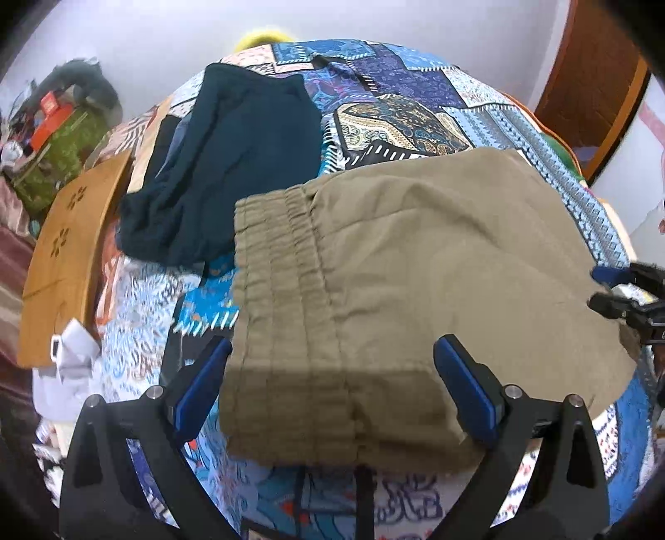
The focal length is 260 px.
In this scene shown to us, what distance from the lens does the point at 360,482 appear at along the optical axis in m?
0.08

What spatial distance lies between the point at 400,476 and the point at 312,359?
6.9cm

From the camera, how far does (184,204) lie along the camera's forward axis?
24.6cm

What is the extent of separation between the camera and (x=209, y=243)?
0.814 feet

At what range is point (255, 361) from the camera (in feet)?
0.33

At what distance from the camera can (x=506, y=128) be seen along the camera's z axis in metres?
0.35

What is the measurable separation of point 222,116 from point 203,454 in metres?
0.39

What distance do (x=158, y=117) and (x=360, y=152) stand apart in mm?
515

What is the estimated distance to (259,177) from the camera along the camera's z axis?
0.895 feet

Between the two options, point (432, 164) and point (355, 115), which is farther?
point (355, 115)

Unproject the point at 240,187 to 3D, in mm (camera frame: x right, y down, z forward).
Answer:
(-106, -91, 268)

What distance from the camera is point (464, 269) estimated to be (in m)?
0.14

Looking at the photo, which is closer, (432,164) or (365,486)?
(365,486)

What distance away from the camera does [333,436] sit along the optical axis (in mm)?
85

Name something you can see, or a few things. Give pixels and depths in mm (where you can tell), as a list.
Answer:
- wooden board (70, 249)
- patchwork bedspread (415, 108): 313 mm
- wooden door (589, 83)

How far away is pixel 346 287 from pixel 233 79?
38.1 centimetres

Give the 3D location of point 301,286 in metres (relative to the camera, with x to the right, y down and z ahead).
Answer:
(-0.015, 0.009, 0.123)

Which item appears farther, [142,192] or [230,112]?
[230,112]
